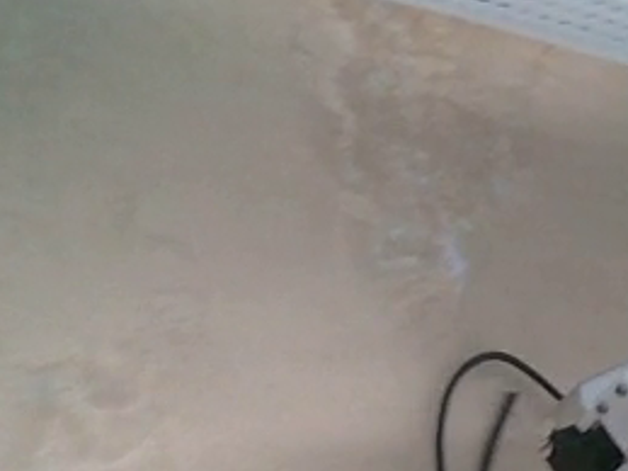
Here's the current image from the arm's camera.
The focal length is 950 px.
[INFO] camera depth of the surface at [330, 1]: 36.1 cm
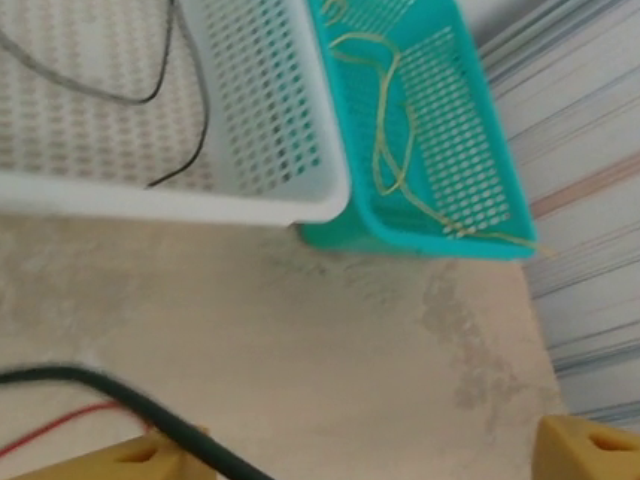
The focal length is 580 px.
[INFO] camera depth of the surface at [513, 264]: 75.2 cm
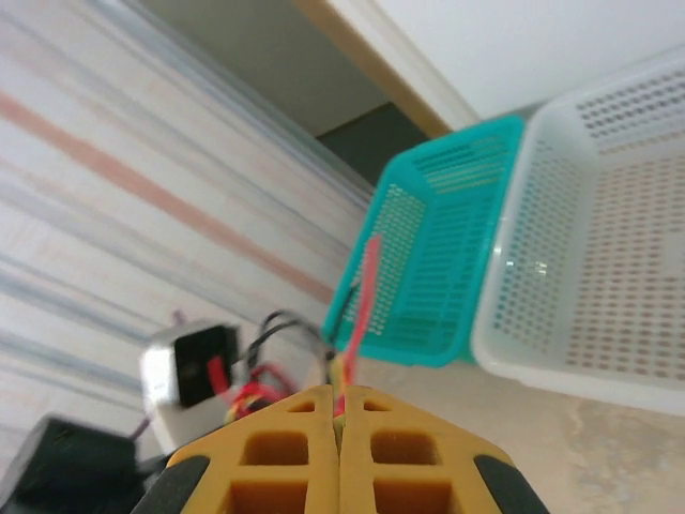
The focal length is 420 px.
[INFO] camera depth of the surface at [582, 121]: 50.8 cm
